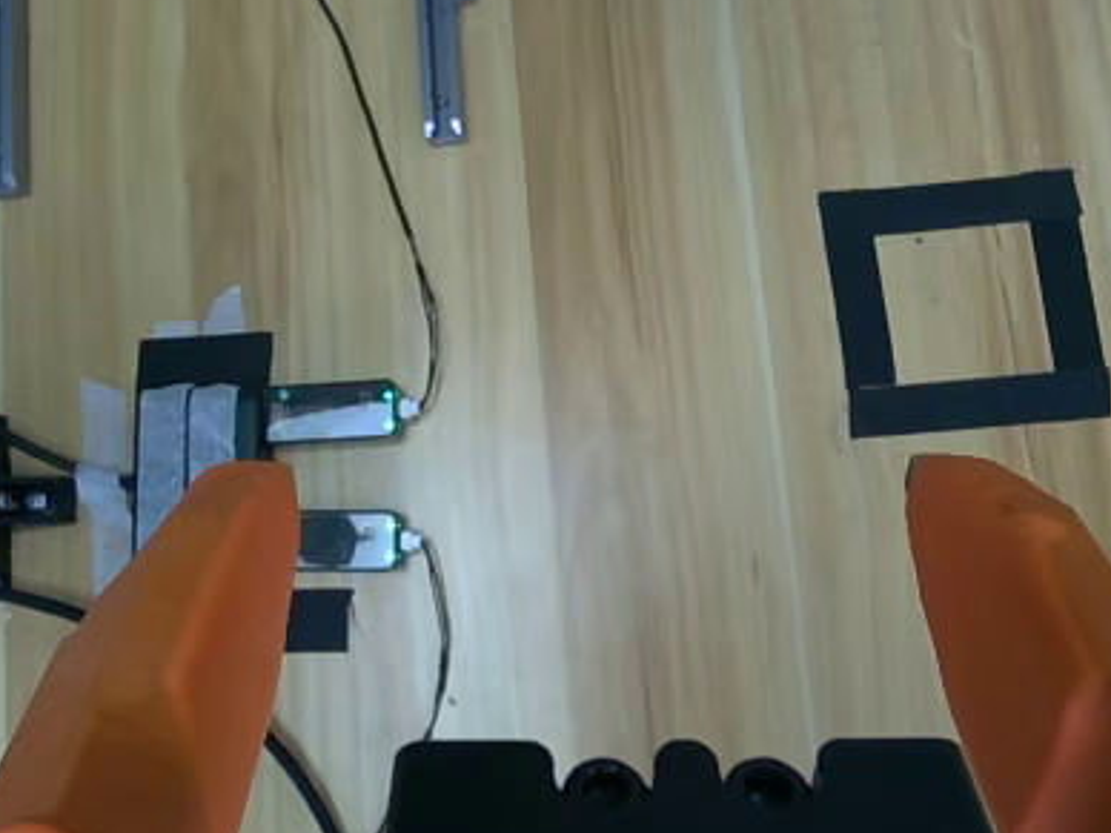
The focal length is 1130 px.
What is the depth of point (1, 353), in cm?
46.6
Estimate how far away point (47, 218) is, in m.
0.473
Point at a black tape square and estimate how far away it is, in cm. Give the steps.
Pixel: (1040, 198)
Edge pixels: (839, 317), (1092, 292)
Size in pixels = sqrt((1092 - 839)**2 + (317 - 292)**2) = 254 px
Real size ~ 10.1 cm
Distance from the camera = focal length * real size / size in pixels = 1130 * 10.1 / 254 = 44.9 cm
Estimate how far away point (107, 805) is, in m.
0.093
